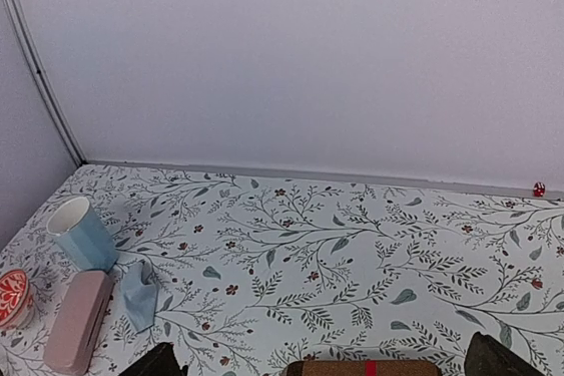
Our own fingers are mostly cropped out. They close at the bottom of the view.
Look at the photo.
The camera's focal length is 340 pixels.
the blue cloth at (139, 291) L-R distance from jaws:
Left: 9.4 inches.
the pink oblong case at (79, 320) L-R distance from jaws:
Left: 12.8 inches.
gripper advance to level with the pink oblong case at (79, 320):
7.4 inches.
the blue cloth at (139, 291) approach depth from the jaw tips:
9.4 inches.
